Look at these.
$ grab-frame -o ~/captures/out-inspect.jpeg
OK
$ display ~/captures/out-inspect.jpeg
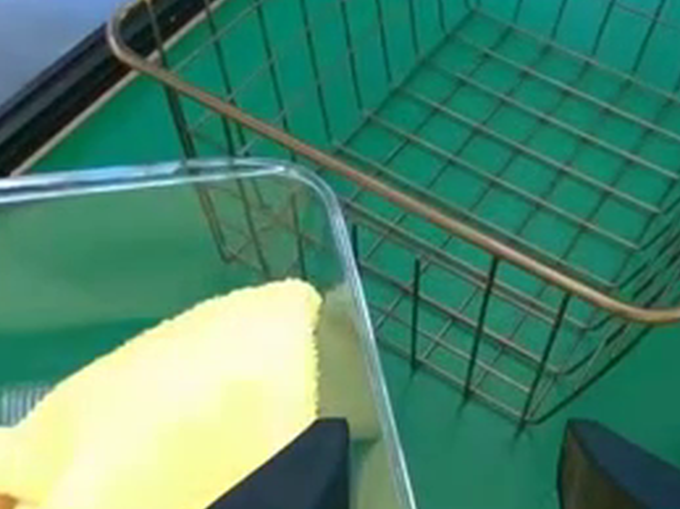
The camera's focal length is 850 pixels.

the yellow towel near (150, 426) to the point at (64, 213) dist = 9.3 cm.
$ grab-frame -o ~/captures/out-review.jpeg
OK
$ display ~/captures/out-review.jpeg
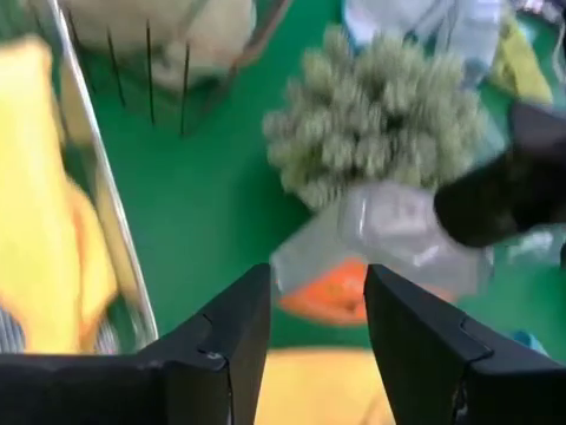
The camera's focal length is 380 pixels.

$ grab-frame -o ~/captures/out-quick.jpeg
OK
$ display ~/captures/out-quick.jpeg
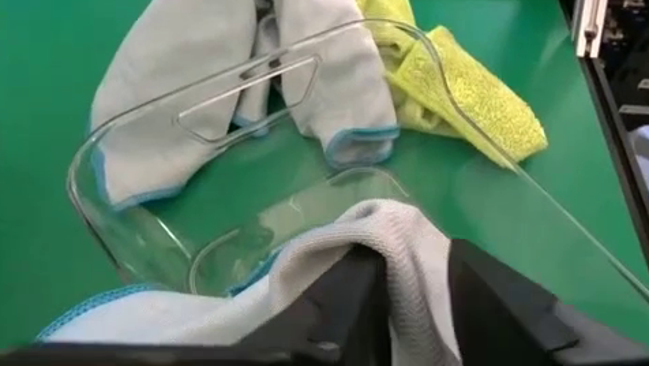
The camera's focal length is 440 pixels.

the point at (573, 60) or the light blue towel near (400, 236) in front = The light blue towel near (400, 236).
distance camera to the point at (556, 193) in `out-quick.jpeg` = 29.4 cm.
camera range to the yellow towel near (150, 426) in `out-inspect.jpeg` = 24.5 cm.
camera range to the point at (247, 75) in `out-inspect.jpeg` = 48.8 cm.
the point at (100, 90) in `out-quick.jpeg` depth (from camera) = 29.5 cm.
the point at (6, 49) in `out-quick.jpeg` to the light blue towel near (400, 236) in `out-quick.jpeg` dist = 41.3 cm.
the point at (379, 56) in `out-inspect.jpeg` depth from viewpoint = 50.3 cm.
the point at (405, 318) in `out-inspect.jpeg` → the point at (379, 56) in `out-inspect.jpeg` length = 18.8 cm.
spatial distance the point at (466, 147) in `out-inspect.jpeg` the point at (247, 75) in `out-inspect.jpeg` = 13.0 cm.
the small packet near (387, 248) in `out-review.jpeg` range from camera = 18.0 cm.
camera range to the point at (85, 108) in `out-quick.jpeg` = 34.5 cm.
